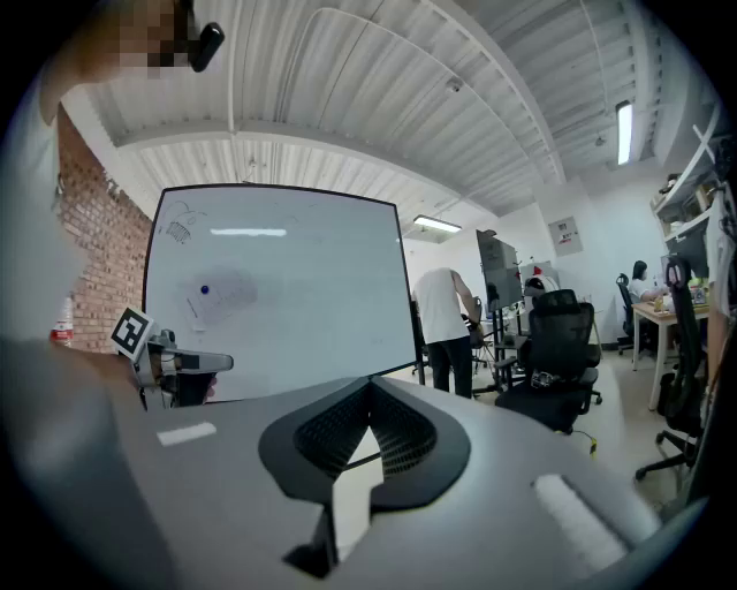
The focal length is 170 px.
Which is closer to the camera if you compare the surface at column 529, row 254 and the sheet at column 232, row 292?
The sheet at column 232, row 292
Which is closer to the camera if you compare the surface at column 250, row 165 and the surface at column 350, row 228?
The surface at column 350, row 228
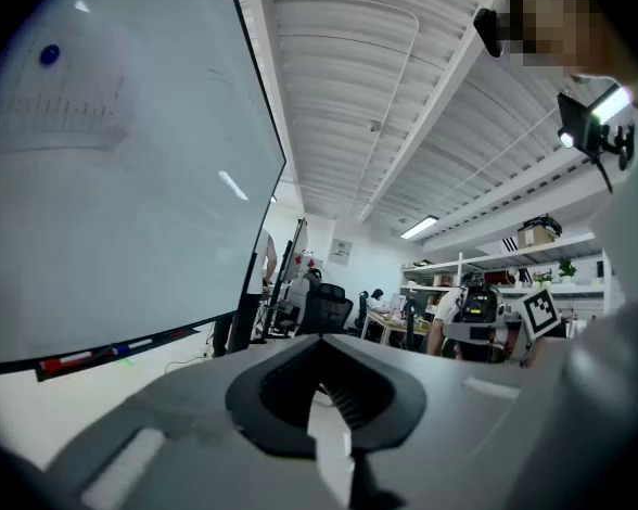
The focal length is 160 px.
Which is closer to the camera if you compare the surface at column 442, row 168 and the surface at column 458, row 241?
The surface at column 442, row 168
Which is closer to the camera if you compare the surface at column 235, row 278 and the surface at column 280, row 201?
The surface at column 235, row 278
